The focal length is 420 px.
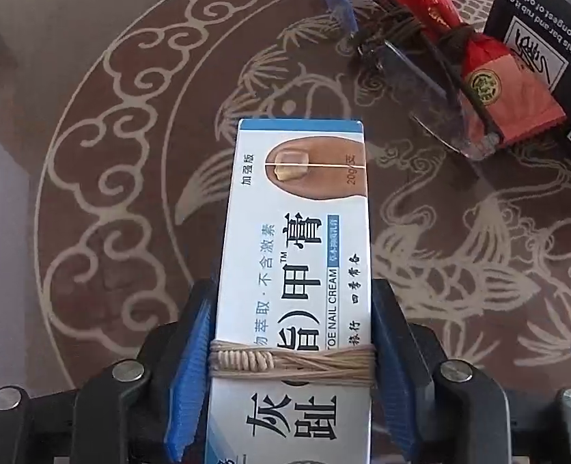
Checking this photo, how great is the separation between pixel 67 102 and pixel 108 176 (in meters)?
0.053

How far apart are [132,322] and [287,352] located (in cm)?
6.0

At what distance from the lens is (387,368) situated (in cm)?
8.9

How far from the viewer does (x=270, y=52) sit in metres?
0.178

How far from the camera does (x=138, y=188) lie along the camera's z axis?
15.1 centimetres

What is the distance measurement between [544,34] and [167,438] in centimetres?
17.3

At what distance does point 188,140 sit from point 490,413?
0.455 feet

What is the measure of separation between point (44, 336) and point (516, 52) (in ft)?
0.695

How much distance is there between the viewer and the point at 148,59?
180mm

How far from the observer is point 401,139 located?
0.157 meters

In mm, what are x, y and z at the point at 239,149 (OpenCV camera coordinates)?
(-14, -25, 127)

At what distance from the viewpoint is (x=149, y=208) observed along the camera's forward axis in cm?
14.8

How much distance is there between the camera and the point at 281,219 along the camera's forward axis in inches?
4.57

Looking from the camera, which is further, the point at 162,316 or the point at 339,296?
the point at 162,316

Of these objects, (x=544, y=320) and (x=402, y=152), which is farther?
(x=402, y=152)

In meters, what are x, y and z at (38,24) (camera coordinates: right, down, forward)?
(-0.151, -0.121, 0.200)

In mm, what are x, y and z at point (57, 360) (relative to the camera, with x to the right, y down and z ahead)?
(-78, 46, 125)

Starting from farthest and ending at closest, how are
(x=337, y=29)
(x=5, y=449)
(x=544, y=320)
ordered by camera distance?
(x=337, y=29) → (x=544, y=320) → (x=5, y=449)

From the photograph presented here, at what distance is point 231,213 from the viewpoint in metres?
0.118

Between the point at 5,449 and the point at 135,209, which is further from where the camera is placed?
the point at 135,209

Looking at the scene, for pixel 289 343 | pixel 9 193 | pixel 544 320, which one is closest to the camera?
pixel 289 343

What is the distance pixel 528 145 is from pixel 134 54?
186mm

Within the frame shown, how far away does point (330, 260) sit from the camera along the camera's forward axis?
0.111 m
